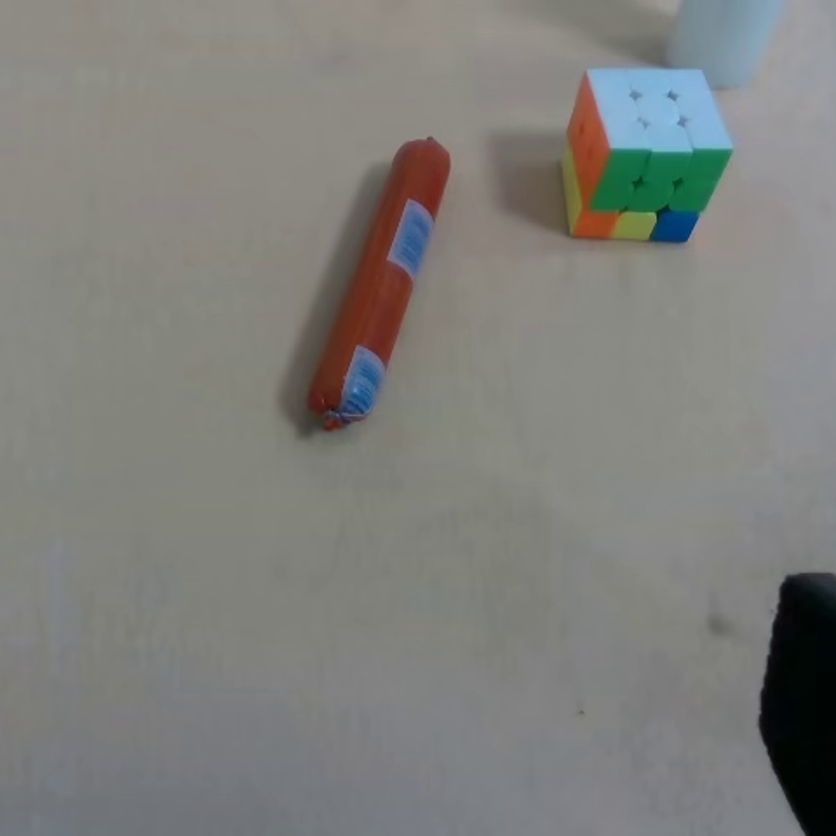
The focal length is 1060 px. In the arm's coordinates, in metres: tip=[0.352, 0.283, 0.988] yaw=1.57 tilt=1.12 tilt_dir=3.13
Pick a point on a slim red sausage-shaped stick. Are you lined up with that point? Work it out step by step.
Slim red sausage-shaped stick: pixel (347, 384)
Where the gripper would land if lowered straight down: below the picture
Error right in the picture ≈ 0.022 m
Error up in the picture ≈ 0.225 m
Picture right, in the arm's axes = (cos(yaw), sin(yaw)) = (cos(1.57), sin(1.57)) = (0.001, 1.000)
Picture up, in the arm's axes = (-sin(yaw), cos(yaw)) = (-1.000, 0.001)
Move = error right · picture right + error up · picture up = 0.022 · (0.001, 1.000) + 0.225 · (-1.000, 0.001) = (-0.225, 0.022) m
Target = tip + move = (0.352, 0.283) + (-0.225, 0.022) = (0.127, 0.305) m
Length of the move = √((-0.225)² + 0.022²) = 0.226 m
Lined up (within 0.02 m)? 0.226 ≥ 0.02, so no
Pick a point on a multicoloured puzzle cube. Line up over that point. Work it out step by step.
Multicoloured puzzle cube: pixel (648, 152)
Where the gripper would land if lowered straight down: below the picture
Error right in the picture ≈ 0.154 m
Error up in the picture ≈ 0.322 m
Picture right, in the arm's axes = (cos(yaw), sin(yaw)) = (cos(1.57), sin(1.57)) = (0.001, 1.000)
Picture up, in the arm's axes = (-sin(yaw), cos(yaw)) = (-1.000, 0.001)
Move = error right · picture right + error up · picture up = 0.154 · (0.001, 1.000) + 0.322 · (-1.000, 0.001) = (-0.322, 0.154) m
Target = tip + move = (0.352, 0.283) + (-0.322, 0.154) = (0.030, 0.437) m
Length of the move = √((-0.322)² + 0.154²) = 0.357 m
Lined up already (within 0.02 m)? 0.357 ≥ 0.02, so no
